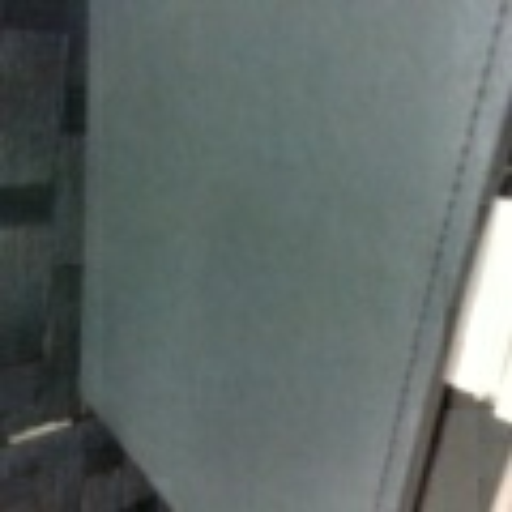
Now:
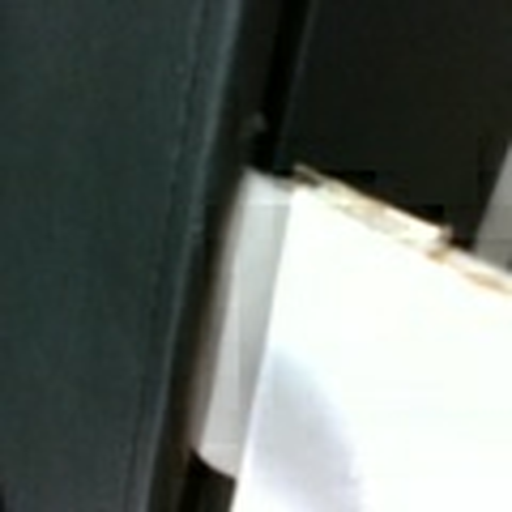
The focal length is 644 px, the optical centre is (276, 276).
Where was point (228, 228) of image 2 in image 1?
[482, 235]
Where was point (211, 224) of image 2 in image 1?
[475, 234]
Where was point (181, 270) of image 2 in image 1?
[454, 265]
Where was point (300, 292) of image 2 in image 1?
out of view
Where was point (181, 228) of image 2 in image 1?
[454, 239]
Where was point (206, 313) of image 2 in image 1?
[465, 290]
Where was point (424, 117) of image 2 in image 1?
out of view
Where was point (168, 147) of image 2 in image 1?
[437, 191]
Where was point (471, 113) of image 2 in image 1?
out of view
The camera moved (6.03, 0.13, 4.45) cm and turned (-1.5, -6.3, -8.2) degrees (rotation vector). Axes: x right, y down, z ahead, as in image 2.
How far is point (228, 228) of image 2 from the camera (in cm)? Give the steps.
Match in image 1: (482, 235)
Lens distortion: small
With the camera's turn undone = (482, 235) rotated by (1.5, 6.3, 8.2) degrees = (569, 252)
Parallax in x = 569 - 228 = 341 px
Pixels from centre = 569 - 276 = 293 px
Depth = (focal length * move right - pixels from centre * move ahead) / parallax = (644 * 6.03 - 293 * 4.45) / 341 = (3883.32 - 1303.85) / 341 = 2579.47 / 341 = 7.6 cm
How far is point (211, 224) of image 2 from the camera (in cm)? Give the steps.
Match in image 1: (475, 234)
Lens distortion: small
With the camera's turn undone = (475, 234) rotated by (1.5, 6.3, 8.2) degrees = (561, 250)
Parallax in x = 561 - 211 = 350 px
Pixels from centre = 561 - 276 = 285 px
Depth = (focal length * move right - pixels from centre * move ahead) / parallax = (644 * 6.03 - 285 * 4.45) / 350 = (3883.32 - 1268.25) / 350 = 2615.07 / 350 = 7.5 cm
